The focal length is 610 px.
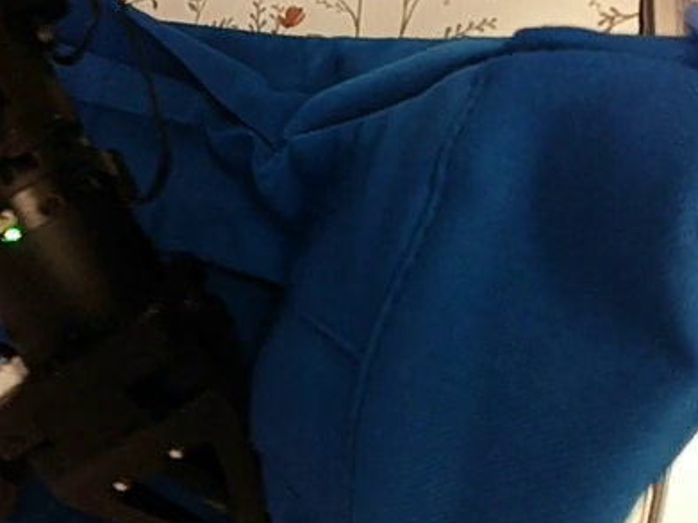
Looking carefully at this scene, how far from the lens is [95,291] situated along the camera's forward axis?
0.508ft

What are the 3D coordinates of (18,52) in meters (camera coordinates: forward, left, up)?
(0.153, 0.096, 0.060)

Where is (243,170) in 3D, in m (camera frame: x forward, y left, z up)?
(0.239, 0.042, 0.036)

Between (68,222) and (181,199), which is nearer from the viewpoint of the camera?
(68,222)

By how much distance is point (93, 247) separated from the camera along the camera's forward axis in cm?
15.7

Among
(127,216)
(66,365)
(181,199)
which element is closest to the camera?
(66,365)

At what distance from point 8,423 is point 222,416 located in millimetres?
59

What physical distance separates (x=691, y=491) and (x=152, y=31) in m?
0.296

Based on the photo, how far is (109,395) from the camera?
147 mm

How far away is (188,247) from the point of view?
0.778ft

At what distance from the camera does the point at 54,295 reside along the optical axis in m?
0.151

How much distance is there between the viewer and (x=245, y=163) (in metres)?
0.237

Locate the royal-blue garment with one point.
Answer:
(541, 304)

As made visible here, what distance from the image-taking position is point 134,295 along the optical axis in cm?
16.1

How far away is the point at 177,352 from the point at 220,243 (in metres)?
0.088

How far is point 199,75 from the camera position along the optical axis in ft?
0.794

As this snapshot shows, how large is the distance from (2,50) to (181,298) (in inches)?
3.47

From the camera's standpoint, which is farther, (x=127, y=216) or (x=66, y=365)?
(x=127, y=216)
